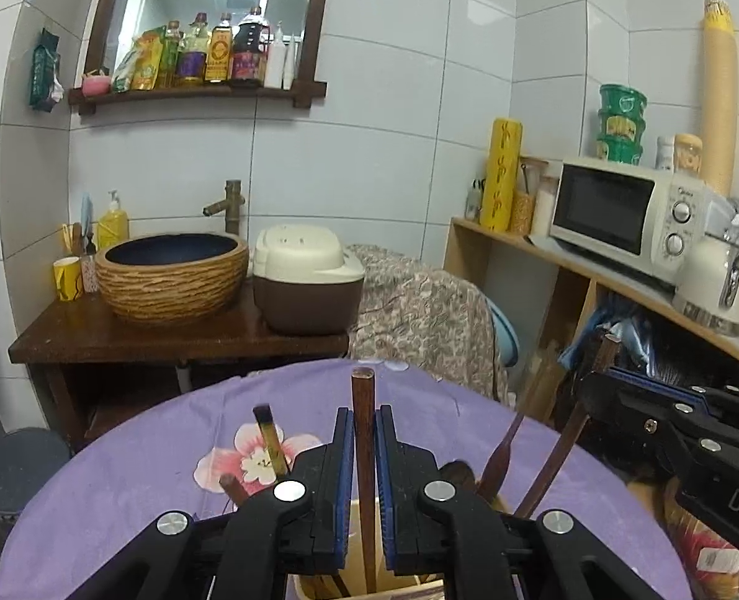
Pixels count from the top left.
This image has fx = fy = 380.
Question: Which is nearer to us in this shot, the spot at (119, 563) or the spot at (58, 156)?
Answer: The closer one is the spot at (119, 563).

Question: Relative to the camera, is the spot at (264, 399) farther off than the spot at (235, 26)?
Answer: no

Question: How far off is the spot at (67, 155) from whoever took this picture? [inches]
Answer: Approximately 31.5 inches.

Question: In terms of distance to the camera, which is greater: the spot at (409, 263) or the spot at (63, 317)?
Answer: It's the spot at (409, 263).

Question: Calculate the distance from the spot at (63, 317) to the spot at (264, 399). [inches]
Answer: Somewhere around 24.5 inches.

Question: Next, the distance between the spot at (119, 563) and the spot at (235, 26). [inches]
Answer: About 45.6 inches apart.

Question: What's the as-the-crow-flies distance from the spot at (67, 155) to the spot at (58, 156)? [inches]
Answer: Just about 2.5 inches.

